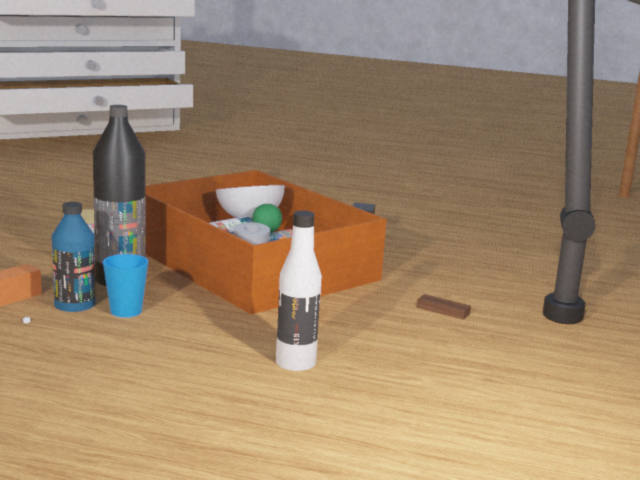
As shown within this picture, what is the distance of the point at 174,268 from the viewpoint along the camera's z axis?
169.9 cm

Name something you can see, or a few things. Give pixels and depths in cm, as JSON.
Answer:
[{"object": "bowl", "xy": [248, 199], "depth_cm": 176.6}]

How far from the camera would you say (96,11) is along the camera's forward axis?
8.040 ft

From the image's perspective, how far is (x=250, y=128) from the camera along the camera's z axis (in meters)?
2.94

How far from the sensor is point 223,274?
157.5 centimetres

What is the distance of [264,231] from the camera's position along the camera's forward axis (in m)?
1.68

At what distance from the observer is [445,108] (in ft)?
11.47

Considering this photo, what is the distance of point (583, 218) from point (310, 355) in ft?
1.70

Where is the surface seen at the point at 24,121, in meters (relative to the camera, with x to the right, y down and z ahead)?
(-0.837, -0.336, 2.609)

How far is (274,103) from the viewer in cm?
338.5

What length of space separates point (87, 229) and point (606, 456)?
85.3 cm

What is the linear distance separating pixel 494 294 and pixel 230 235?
50.2 cm

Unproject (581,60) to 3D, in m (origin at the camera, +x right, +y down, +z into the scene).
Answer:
(0.410, -0.282, 1.445)

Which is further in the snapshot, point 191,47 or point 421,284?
point 191,47

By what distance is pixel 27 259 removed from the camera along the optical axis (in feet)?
5.62

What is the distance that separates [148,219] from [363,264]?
41.8 cm

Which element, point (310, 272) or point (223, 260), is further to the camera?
point (223, 260)

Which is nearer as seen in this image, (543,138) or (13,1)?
(13,1)
